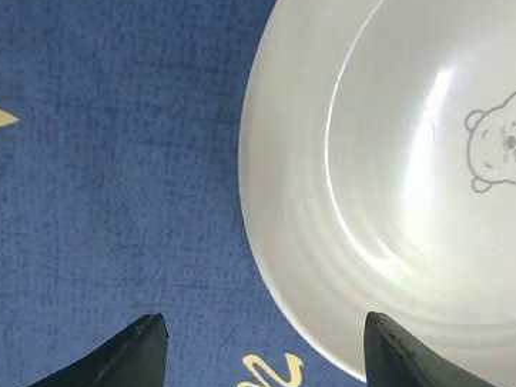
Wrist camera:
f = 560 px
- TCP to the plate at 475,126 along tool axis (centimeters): 6.8
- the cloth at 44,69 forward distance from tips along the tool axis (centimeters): 6.7
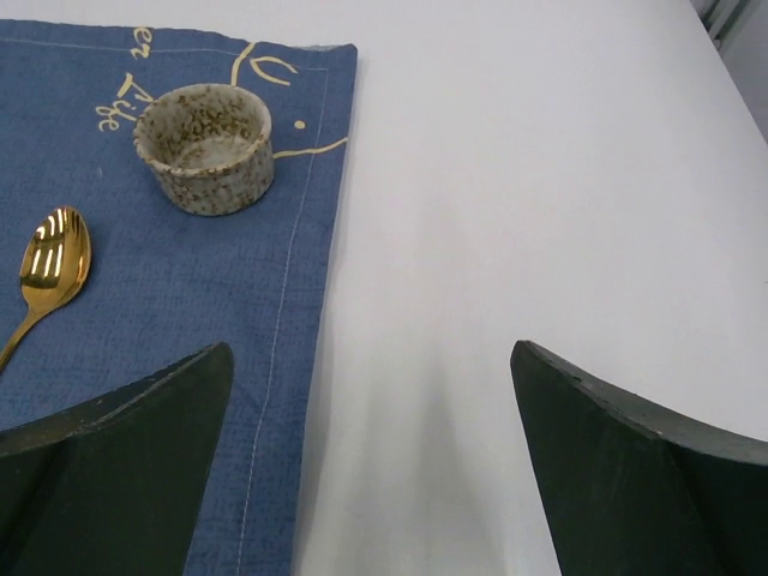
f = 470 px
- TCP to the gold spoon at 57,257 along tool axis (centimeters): 8.0
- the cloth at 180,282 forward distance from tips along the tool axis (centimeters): 7.6
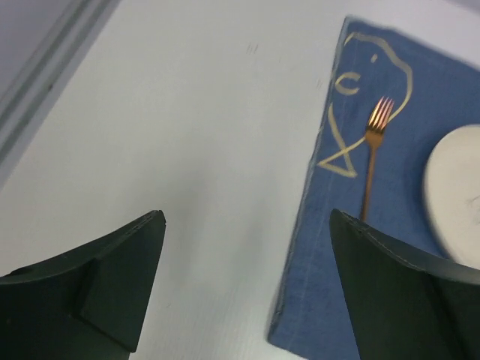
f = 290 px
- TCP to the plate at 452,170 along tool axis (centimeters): 15.3
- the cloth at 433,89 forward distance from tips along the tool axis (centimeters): 26.3
